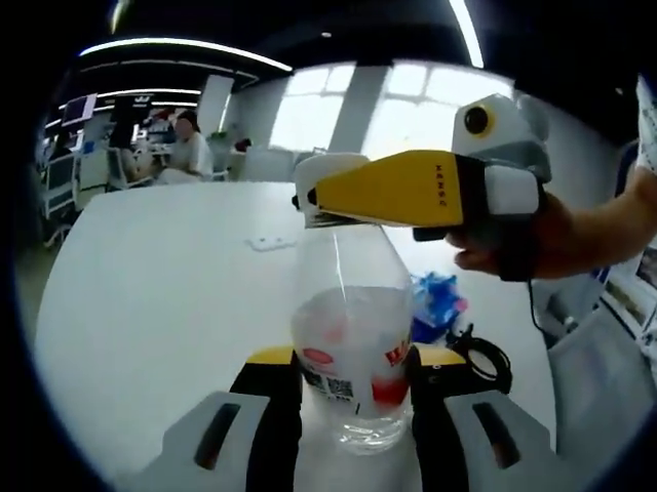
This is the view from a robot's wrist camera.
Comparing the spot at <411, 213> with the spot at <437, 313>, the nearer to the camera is the spot at <411, 213>.
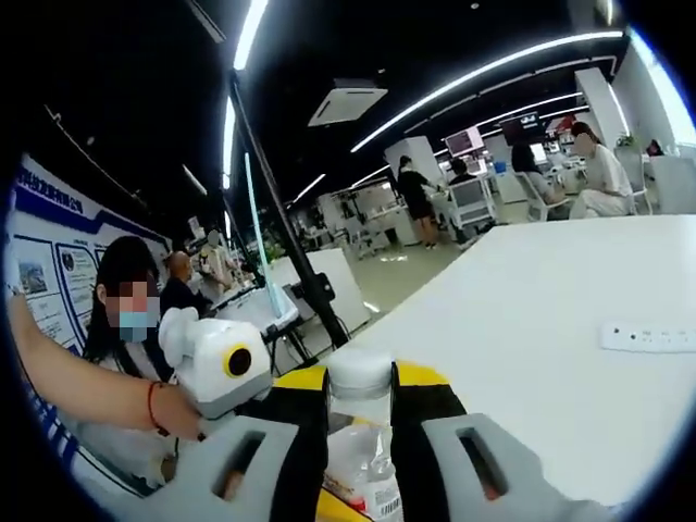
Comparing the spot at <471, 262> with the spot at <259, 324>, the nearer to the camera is the spot at <259, 324>.
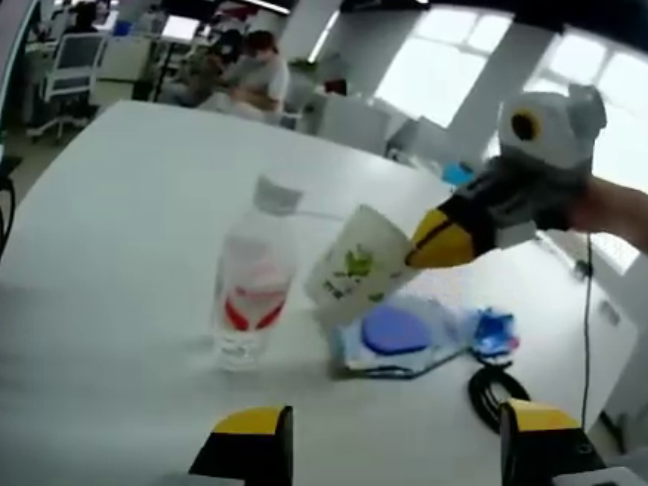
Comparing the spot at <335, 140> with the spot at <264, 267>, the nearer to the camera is the spot at <264, 267>.
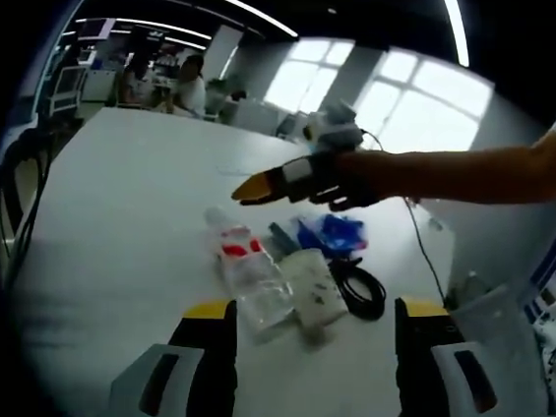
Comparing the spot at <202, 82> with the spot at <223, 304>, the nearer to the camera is the spot at <223, 304>.
